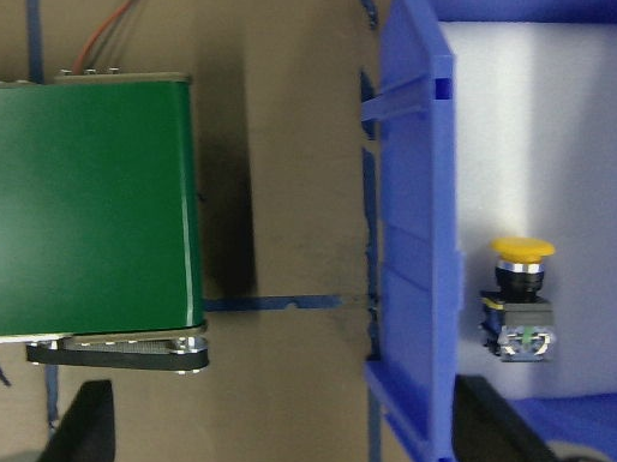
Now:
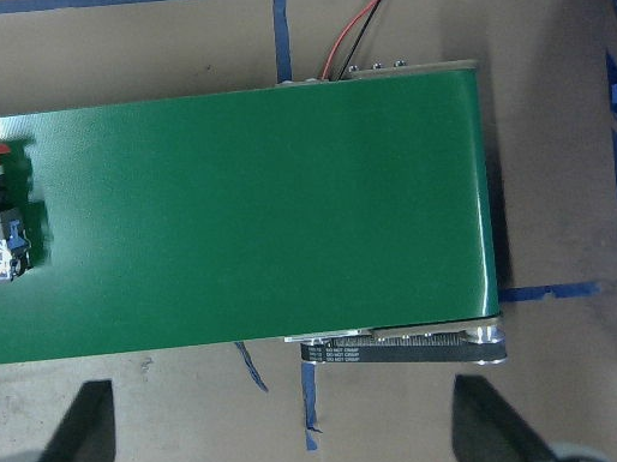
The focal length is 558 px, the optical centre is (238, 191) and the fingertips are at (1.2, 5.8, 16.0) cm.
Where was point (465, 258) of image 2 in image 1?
[167, 268]
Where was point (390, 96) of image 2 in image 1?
[94, 104]
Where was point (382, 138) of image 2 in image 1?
[85, 145]
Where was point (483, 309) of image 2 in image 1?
[183, 319]
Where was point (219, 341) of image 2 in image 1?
out of view
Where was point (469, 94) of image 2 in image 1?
[179, 106]
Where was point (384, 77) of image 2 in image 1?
[88, 84]
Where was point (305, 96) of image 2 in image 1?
[5, 99]
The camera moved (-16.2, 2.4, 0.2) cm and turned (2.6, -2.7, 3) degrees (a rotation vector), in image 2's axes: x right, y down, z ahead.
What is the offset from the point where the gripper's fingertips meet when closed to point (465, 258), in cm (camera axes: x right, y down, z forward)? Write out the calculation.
In image 1: (167, 268)
Lens distortion: small
Without the rotation = (167, 268) rotated by (-2.6, 2.7, -3) degrees = (198, 296)
Shift in x = 198 - 465 = -267 px
Pixels from centre = 198 - 238 = -40 px
Depth = (focal length * move right - pixels from centre * move ahead) / shift = (558 * (-16.2) - (-40) * 0.2) / (-267) = (-9039.6 - (-8)) / (-267) = -9031.6 / (-267) = 33.8 cm
Right of the camera = (x - centre x) * depth / focal length = (465 - 238) * 33.8 / 558 = 13.8 cm
Down from the camera = (y - centre y) * depth / focal length = (258 - 191) * 33.8 / 558 = 4.1 cm
From the fingertips = (right, down, depth) - fingertips = (13.8, 4.1, 33.8) - (1.2, 5.8, 16.0) = (12.6, -1.7, 17.8) cm
If I closed now, would that point be between the fingertips? no
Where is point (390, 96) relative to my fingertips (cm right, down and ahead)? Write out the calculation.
In image 1: (94, 104)
Lens distortion: small
Without the rotation = (94, 104) rotated by (-2.6, 2.7, -3) degrees = (119, 137)
Shift in x = 119 - 390 = -271 px
Pixels from centre = 119 - 238 = -119 px
Depth = (focal length * move right - pixels from centre * move ahead) / shift = (558 * (-16.2) - (-119) * 0.2) / (-271) = (-9039.6 - (-23.8)) / (-271) = -9015.8 / (-271) = 33.3 cm
Right of the camera = (x - centre x) * depth / focal length = (390 - 238) * 33.3 / 558 = 9.1 cm
Down from the camera = (y - centre y) * depth / focal length = (96 - 191) * 33.3 / 558 = -5.7 cm
From the fingertips = (right, down, depth) - fingertips = (9.1, -5.7, 33.3) - (1.2, 5.8, 16.0) = (7.9, -11.5, 17.3) cm
If I closed now, would that point be between the fingertips? no
